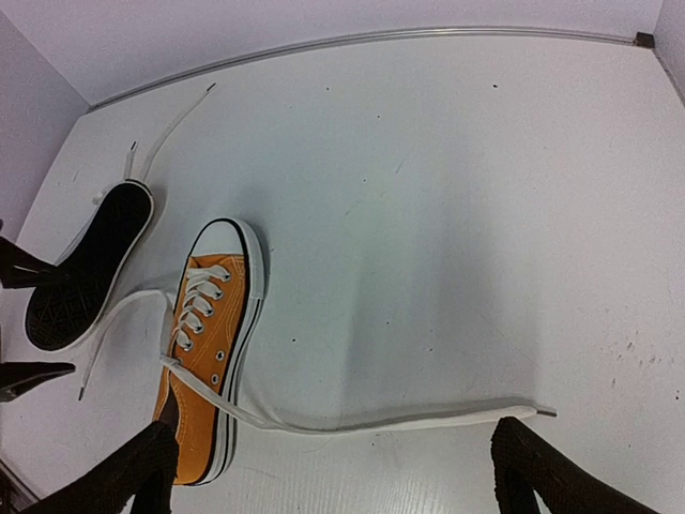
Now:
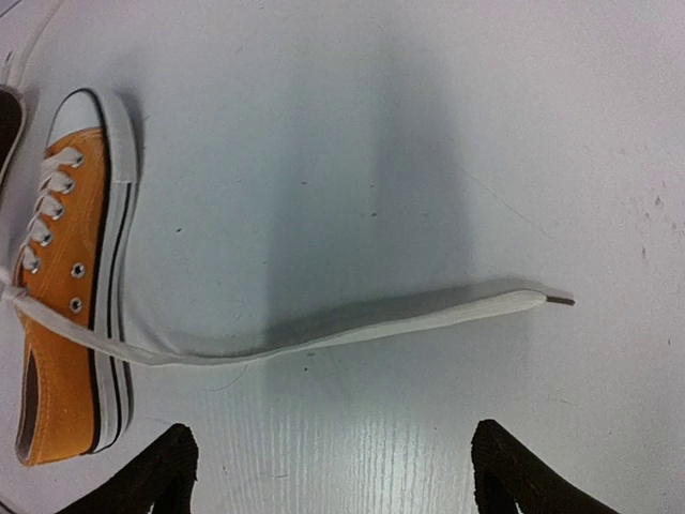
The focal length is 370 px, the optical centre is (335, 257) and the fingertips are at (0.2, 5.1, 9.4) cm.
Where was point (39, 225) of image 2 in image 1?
[193, 317]
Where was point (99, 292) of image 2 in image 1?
[228, 372]
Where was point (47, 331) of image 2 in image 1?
[193, 393]
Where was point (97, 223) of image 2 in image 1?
[236, 325]
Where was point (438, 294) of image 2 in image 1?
[466, 403]
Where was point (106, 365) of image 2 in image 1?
[224, 423]
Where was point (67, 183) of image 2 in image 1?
[218, 292]
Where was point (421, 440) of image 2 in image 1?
[443, 499]
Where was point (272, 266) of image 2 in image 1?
[358, 374]
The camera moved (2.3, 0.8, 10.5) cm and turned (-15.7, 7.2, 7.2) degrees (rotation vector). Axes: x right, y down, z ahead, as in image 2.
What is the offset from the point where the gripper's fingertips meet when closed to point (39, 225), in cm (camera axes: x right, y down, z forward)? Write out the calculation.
Same point in image 1: (193, 317)
Lens distortion: too large to triangulate
Depth by eye ≈ 16.3 cm
Right of the camera ≈ -16.8 cm
Down from the camera ≈ -1.8 cm
Offset = (right, down, depth) - fingertips = (-16.8, -1.8, 16.3) - (0.2, 5.1, 9.4) = (-17.0, -6.9, 6.9) cm
If I closed now, would that point be between the fingertips? no
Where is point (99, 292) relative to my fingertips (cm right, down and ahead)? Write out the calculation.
Same point in image 1: (228, 372)
Lens distortion: too large to triangulate
Depth by eye ≈ 18.9 cm
Right of the camera ≈ -14.1 cm
Down from the camera ≈ 2.1 cm
Offset = (right, down, depth) - fingertips = (-14.1, 2.1, 18.9) - (0.2, 5.1, 9.4) = (-14.3, -3.0, 9.5) cm
If I closed now, would that point be between the fingertips? no
